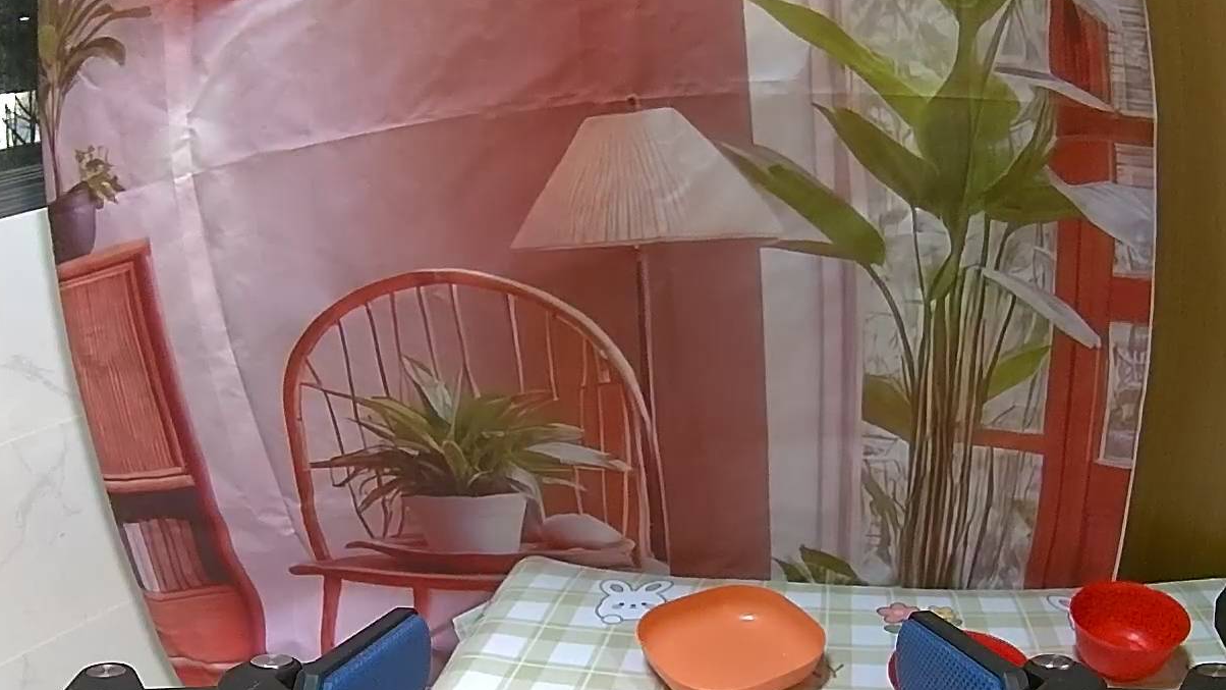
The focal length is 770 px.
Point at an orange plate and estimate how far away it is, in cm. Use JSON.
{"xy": [727, 647], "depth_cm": 65.7}
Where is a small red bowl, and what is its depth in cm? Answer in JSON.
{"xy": [1112, 615], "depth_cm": 60.5}
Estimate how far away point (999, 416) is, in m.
0.695
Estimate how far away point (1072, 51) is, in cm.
55.2
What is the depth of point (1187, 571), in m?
0.716
